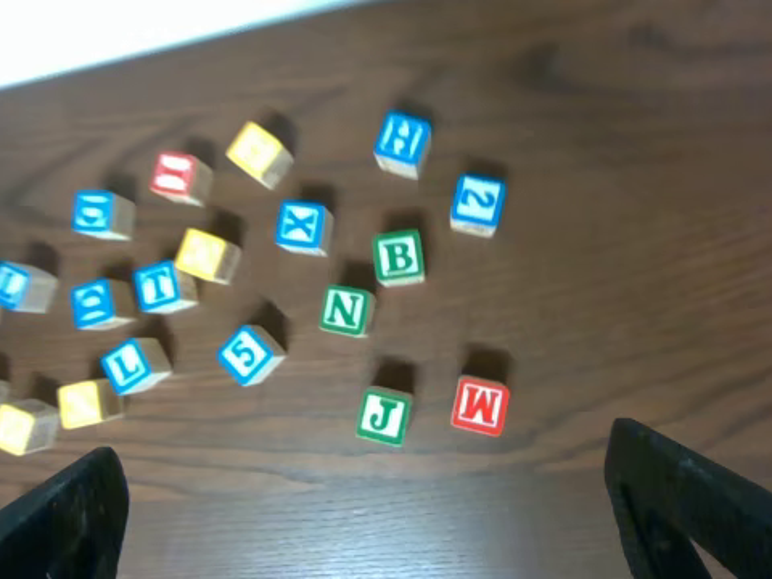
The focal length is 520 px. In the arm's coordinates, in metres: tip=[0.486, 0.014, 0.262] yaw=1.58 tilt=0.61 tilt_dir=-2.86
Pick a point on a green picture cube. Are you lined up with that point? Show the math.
Green picture cube: pixel (383, 417)
Where the gripper would land, going straight down: (422, 400)
Offset right in the picture ≈ -0.023 m
Offset up in the picture ≈ -0.009 m
Picture right, in the arm's axes = (cos(yaw), sin(yaw)) = (cos(1.58), sin(1.58)) = (-0.009, 1.000)
Picture up, in the arm's axes = (-sin(yaw), cos(yaw)) = (-1.000, -0.009)
Move = offset right * picture right + offset up * picture up = -0.023 * (-0.009, 1.000) + (-0.009) * (-1.000, -0.009) = (0.009, -0.023) m
New position = tip + move = (0.486, 0.014) + (0.009, -0.023) = (0.495, -0.009) m
Length of the move = sqrt(0.009^2 + (-0.023)^2) = 0.025 m
Lined up (within 0.02 m)? 0.025 >= 0.02, so no
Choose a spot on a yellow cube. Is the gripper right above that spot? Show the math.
Yellow cube: pixel (259, 153)
Where the gripper would land, going straight down: (422, 400)
Offset right in the picture ≈ -0.106 m
Offset up in the picture ≈ 0.167 m
Picture right, in the arm's axes = (cos(yaw), sin(yaw)) = (cos(1.58), sin(1.58)) = (-0.009, 1.000)
Picture up, in the arm's axes = (-sin(yaw), cos(yaw)) = (-1.000, -0.009)
Move = offset right * picture right + offset up * picture up = -0.106 * (-0.009, 1.000) + 0.167 * (-1.000, -0.009) = (-0.166, -0.108) m
New position = tip + move = (0.486, 0.014) + (-0.166, -0.108) = (0.320, -0.094) m
Length of the move = sqrt((-0.166)^2 + (-0.108)^2) = 0.198 m
Lined up (within 0.02 m)? 0.198 >= 0.02, so no
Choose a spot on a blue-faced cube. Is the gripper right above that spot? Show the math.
Blue-faced cube: pixel (251, 353)
Where the gripper would land, going straight down: (422, 400)
Offset right in the picture ≈ -0.111 m
Offset up in the picture ≈ 0.031 m
Picture right, in the arm's axes = (cos(yaw), sin(yaw)) = (cos(1.58), sin(1.58)) = (-0.009, 1.000)
Picture up, in the arm's axes = (-sin(yaw), cos(yaw)) = (-1.000, -0.009)
Move = offset right * picture right + offset up * picture up = -0.111 * (-0.009, 1.000) + 0.031 * (-1.000, -0.009) = (-0.030, -0.111) m
New position = tip + move = (0.486, 0.014) + (-0.030, -0.111) = (0.456, -0.097) m
Length of the move = sqrt((-0.030)^2 + (-0.111)^2) = 0.115 m
Lined up (within 0.02 m)? 0.115 >= 0.02, so no
